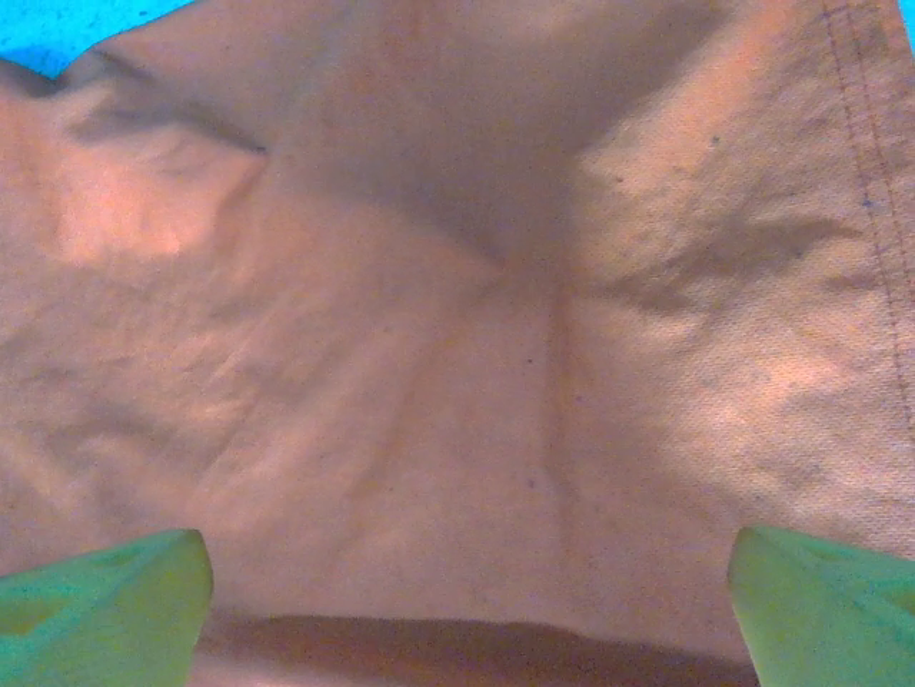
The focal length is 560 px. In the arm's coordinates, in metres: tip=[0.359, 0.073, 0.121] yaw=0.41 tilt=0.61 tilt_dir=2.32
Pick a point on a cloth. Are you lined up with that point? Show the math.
Cloth: pixel (468, 308)
Where the gripper would land, going straight down: (536, 479)
Gap right in the picture ≈ -0.024 m
Gap up in the picture ≈ 0.062 m
Picture right, in the arm's axes = (cos(yaw), sin(yaw)) = (cos(0.41), sin(0.41)) = (0.917, 0.399)
Picture up, in the arm's axes = (-sin(yaw), cos(yaw)) = (-0.399, 0.917)
Move = gap right * picture right + gap up * picture up = -0.024 * (0.917, 0.399) + 0.062 * (-0.399, 0.917) = (-0.047, 0.047) m
Goal = tip + move = (0.359, 0.073) + (-0.047, 0.047) = (0.312, 0.120) m
Distance to move = sqrt((-0.047)^2 + 0.047^2) = 0.066 m
Lined up (within 0.02 m)? 0.066 >= 0.02, so no
